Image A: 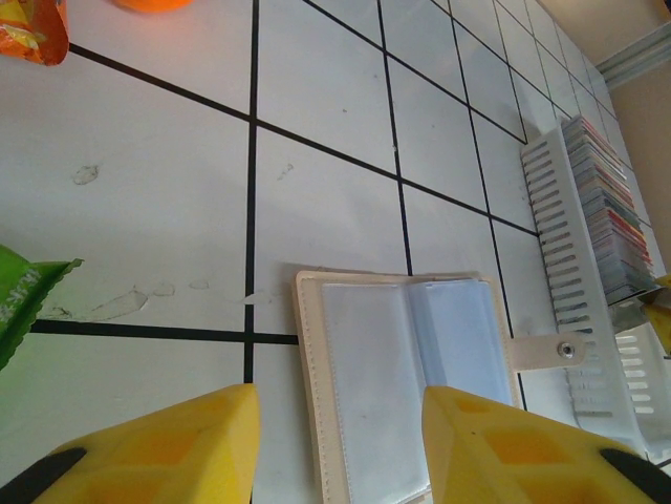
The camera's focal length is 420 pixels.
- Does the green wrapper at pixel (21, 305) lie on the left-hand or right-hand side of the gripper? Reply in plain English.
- Easy: left.
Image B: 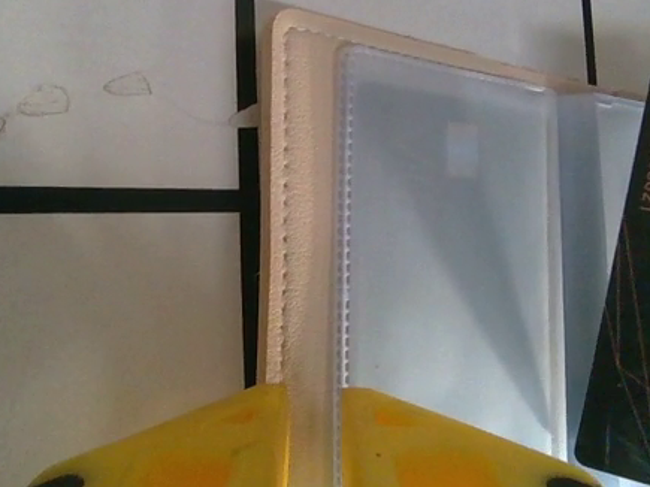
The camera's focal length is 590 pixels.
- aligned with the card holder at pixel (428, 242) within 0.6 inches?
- No.
